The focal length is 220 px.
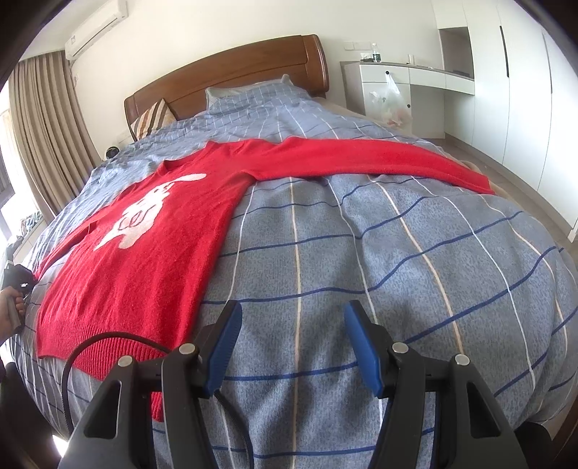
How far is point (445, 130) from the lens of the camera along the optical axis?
1.745 meters

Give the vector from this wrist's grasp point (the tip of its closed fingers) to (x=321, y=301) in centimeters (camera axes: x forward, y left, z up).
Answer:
(0.7, -1.7, 0.3)

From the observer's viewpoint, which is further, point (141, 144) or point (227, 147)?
point (141, 144)

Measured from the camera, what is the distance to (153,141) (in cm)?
108.9

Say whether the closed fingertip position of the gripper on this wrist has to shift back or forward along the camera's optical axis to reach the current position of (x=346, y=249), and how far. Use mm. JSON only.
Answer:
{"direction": "forward", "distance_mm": 40}

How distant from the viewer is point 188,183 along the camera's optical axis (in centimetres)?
33.0

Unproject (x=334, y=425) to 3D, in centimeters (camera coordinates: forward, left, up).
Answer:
(8.9, -2.2, -9.3)

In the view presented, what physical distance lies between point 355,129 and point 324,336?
1.126 ft

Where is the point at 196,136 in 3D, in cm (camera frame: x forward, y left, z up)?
(85.9, 43.5, 51.1)

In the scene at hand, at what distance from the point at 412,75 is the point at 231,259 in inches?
72.39

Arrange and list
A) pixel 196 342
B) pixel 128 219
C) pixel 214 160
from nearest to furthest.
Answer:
pixel 196 342
pixel 128 219
pixel 214 160

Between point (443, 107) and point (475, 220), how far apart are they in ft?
8.282

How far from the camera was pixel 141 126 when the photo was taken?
1378mm

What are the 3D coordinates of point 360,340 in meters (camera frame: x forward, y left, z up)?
(0.088, -0.029, -0.040)

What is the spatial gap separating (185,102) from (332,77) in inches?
49.72

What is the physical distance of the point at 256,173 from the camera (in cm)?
28.9

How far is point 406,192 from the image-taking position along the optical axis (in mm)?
177

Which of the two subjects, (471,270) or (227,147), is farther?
(227,147)

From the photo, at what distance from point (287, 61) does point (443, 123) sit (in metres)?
1.730

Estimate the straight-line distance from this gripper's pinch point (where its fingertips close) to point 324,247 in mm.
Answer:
62

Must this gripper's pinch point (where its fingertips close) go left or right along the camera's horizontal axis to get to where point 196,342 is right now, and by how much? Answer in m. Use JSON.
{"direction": "left", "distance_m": 0.039}

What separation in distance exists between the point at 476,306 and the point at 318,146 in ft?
0.981

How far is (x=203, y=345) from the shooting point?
76mm

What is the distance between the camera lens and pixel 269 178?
0.911 feet

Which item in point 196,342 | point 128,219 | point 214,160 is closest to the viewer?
point 196,342

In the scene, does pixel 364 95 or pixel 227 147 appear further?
pixel 364 95

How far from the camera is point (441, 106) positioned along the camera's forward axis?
5.193 feet
